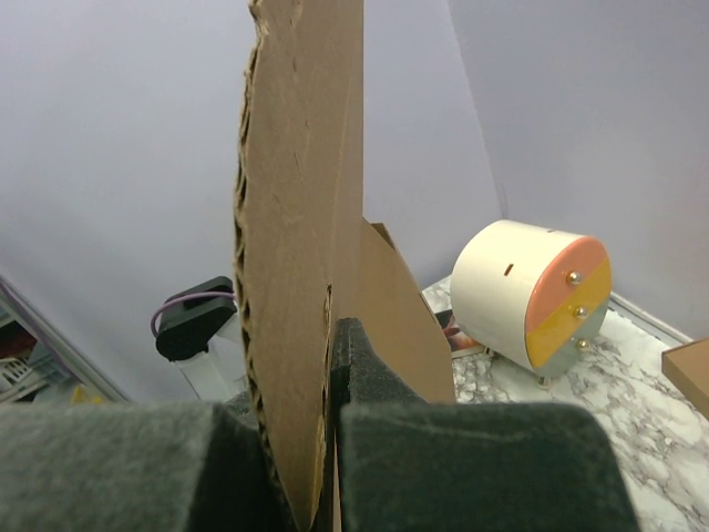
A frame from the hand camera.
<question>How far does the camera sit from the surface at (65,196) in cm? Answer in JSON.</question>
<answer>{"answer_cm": 80.3}</answer>
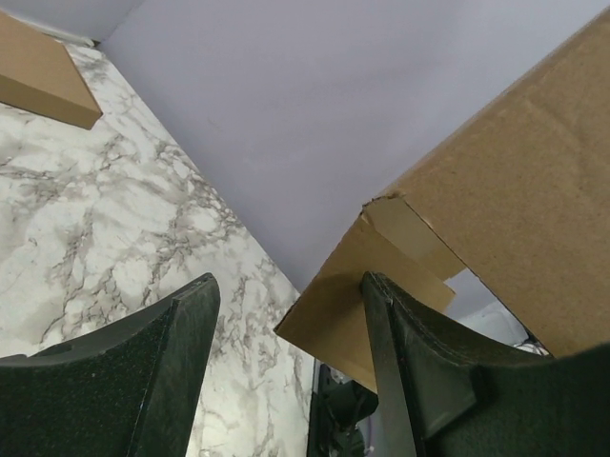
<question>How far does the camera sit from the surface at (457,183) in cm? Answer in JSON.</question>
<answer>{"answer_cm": 11.5}</answer>
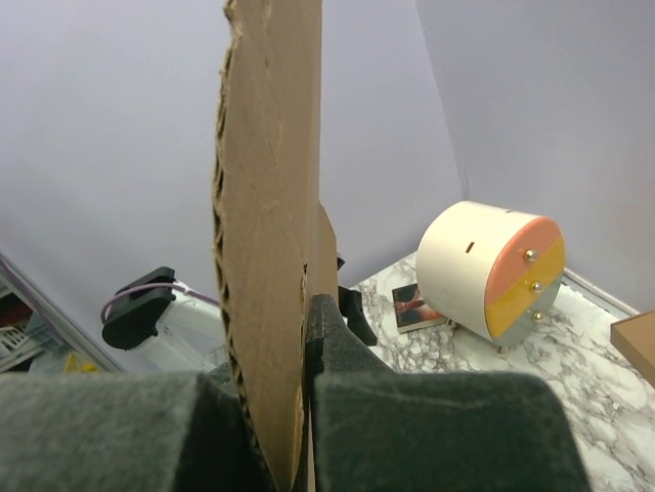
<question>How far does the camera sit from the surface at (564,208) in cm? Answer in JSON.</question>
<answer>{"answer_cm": 80.9}</answer>
